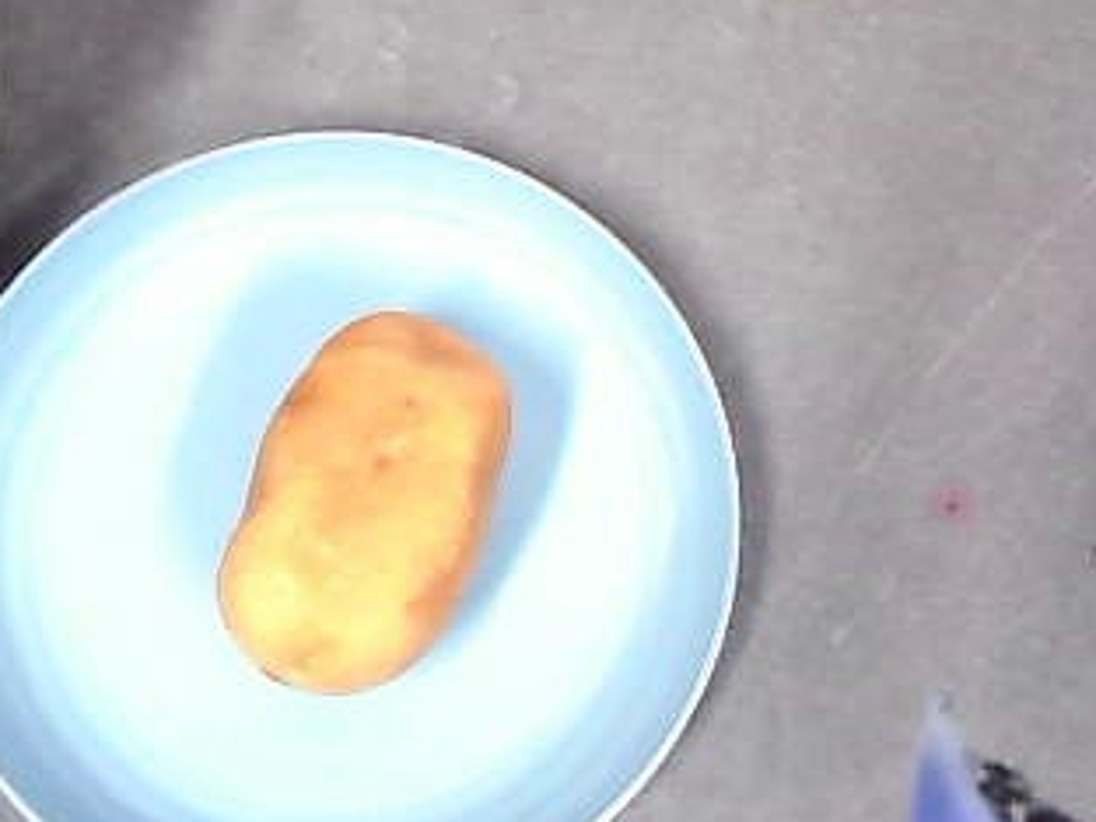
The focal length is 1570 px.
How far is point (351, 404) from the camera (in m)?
0.358
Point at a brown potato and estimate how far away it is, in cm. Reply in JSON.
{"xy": [358, 533], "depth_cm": 35.1}
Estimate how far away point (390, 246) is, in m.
0.416
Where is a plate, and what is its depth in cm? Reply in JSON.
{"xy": [243, 802], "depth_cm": 38.8}
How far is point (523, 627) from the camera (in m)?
0.396
